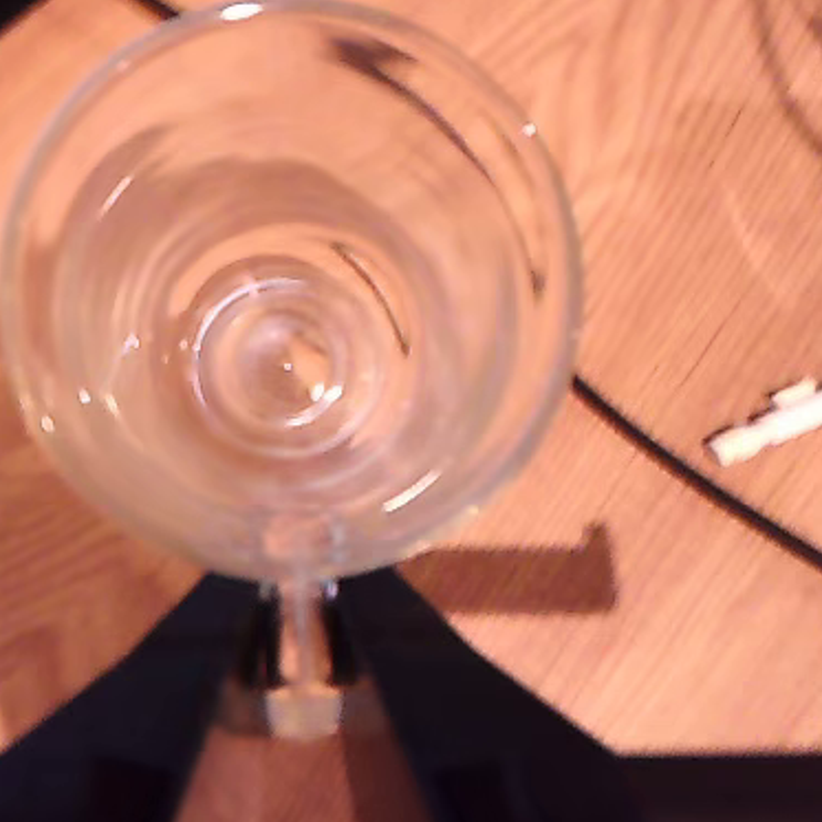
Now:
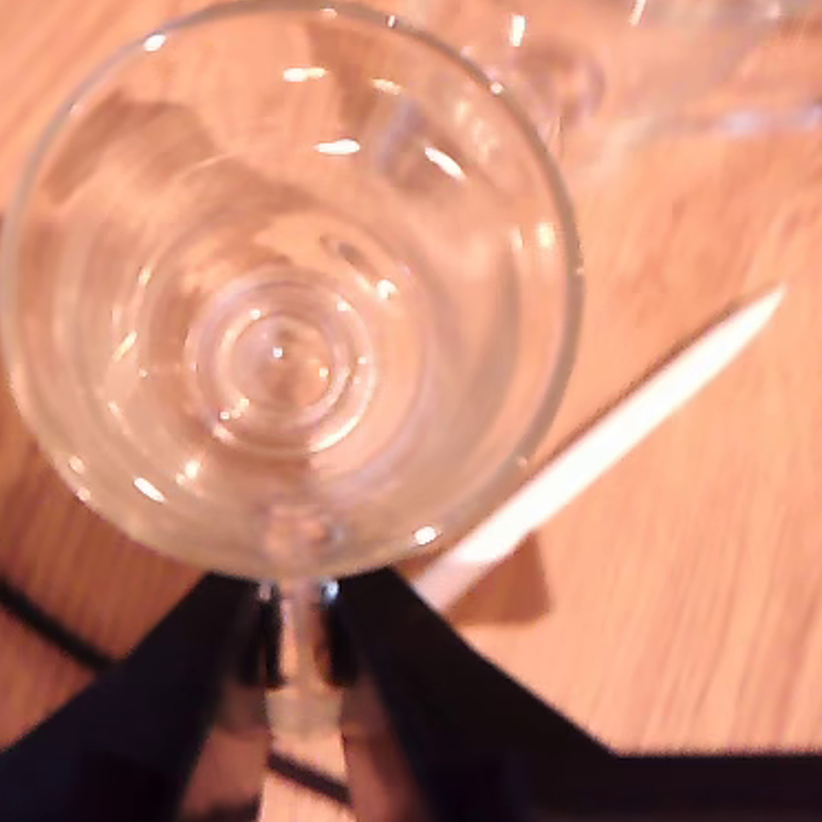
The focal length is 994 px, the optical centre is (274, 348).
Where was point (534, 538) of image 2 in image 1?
out of view
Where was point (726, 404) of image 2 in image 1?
out of view
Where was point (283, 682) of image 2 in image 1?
moved
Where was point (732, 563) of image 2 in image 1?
out of view
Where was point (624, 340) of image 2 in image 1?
out of view
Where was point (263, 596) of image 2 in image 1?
moved
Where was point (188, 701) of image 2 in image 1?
on the gripper
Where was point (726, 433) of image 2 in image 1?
out of view
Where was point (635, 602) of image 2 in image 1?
out of view
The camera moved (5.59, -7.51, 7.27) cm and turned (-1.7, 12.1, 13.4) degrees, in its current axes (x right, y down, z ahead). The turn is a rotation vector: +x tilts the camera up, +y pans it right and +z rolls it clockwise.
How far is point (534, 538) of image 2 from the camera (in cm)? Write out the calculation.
Match in image 1: out of view, so can't triangulate
Depth ≈ 21.9 cm
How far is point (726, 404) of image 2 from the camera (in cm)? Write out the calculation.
Match in image 1: out of view, so can't triangulate
Depth ≈ 22.9 cm
